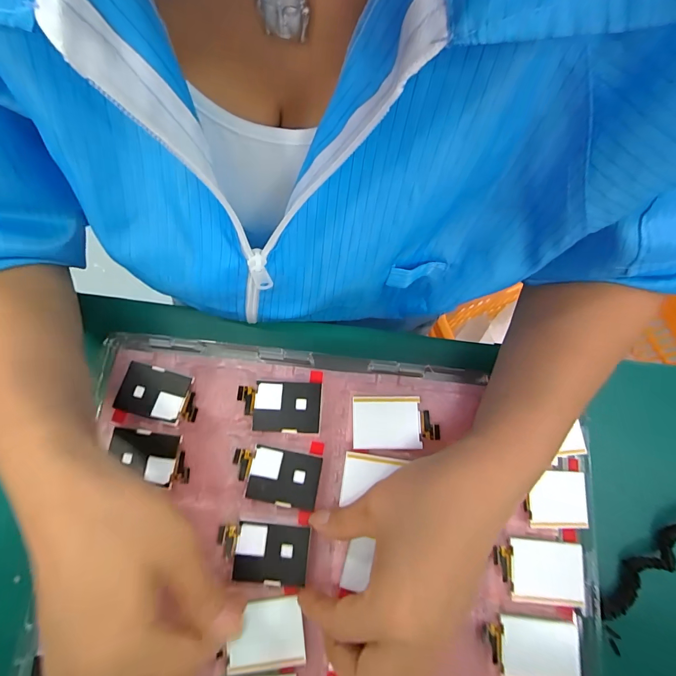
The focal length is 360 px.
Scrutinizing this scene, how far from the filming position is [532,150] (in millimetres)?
170

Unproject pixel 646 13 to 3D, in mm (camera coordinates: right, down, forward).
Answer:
(91, -95, 105)

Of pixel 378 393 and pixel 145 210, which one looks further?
pixel 378 393

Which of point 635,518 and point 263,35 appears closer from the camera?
point 263,35

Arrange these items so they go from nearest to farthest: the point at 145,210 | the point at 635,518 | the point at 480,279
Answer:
the point at 145,210, the point at 480,279, the point at 635,518

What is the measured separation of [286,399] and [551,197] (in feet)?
0.64

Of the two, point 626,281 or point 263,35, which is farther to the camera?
point 626,281

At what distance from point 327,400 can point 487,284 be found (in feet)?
0.44

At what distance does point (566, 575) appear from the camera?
0.758ft

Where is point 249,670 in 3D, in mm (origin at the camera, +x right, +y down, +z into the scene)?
(-52, 196, 209)

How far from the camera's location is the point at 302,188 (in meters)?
0.17

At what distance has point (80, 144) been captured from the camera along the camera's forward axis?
16.3 centimetres

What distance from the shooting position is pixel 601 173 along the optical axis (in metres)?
0.15

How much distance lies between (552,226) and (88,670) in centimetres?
28.6

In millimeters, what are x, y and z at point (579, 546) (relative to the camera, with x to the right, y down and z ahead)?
(151, 130, 223)

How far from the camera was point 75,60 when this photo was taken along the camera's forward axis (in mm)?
109

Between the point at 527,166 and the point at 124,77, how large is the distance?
174mm

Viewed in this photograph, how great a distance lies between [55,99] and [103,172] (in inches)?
1.31

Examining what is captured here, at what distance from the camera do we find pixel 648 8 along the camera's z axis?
0.10 meters

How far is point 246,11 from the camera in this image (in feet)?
0.51

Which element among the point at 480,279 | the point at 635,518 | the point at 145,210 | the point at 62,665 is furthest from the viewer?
the point at 635,518

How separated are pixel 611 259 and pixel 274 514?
25.4 cm

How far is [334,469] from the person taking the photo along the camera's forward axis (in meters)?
0.24
